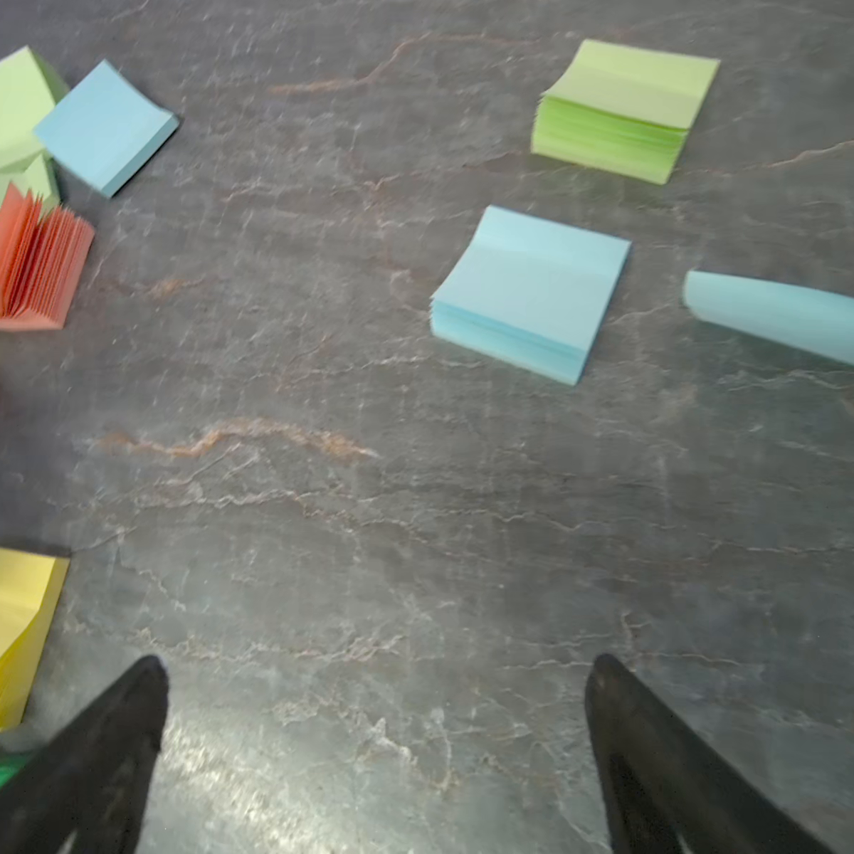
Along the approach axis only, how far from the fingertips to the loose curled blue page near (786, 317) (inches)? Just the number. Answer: 6.1
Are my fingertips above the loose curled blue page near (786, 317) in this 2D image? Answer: no
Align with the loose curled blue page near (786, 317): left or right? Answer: right
